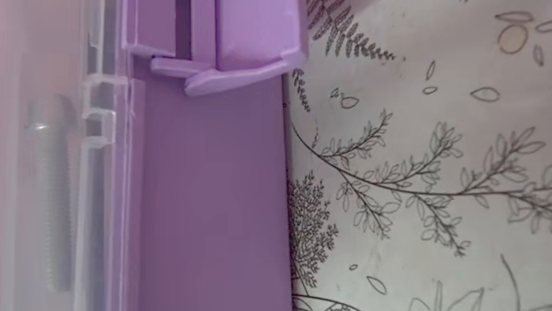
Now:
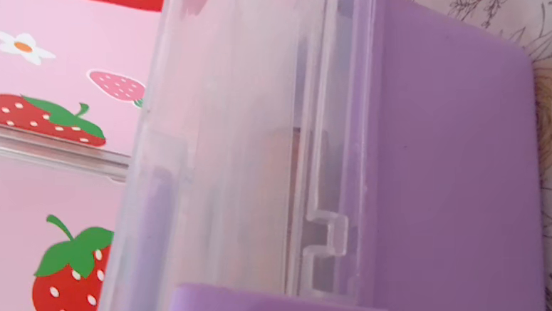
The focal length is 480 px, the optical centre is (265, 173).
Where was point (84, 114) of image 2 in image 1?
out of view
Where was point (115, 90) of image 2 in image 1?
out of view
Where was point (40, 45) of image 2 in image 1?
out of view
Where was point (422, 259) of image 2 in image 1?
out of view
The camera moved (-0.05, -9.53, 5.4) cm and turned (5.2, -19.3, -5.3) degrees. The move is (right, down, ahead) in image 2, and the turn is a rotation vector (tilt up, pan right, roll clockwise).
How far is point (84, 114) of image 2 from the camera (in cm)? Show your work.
Same point in image 1: out of view, so can't triangulate
Depth by eye ≈ 66.4 cm
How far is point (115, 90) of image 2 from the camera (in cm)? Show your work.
Same point in image 1: out of view, so can't triangulate
Depth by eye ≈ 59.0 cm
